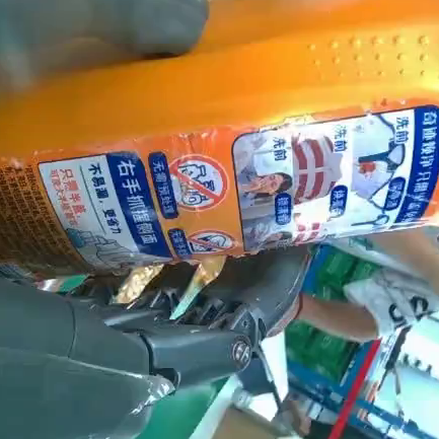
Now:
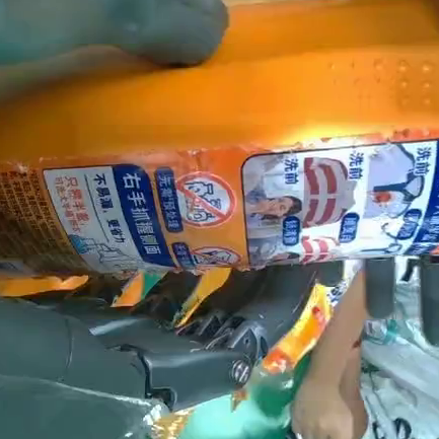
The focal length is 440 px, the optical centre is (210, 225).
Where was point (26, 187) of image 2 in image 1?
moved
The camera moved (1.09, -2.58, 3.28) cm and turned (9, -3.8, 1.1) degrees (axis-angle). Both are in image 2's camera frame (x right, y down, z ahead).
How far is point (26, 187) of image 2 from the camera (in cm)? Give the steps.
In image 1: it moved, so can't triangulate
Estimated depth: about 10.9 cm
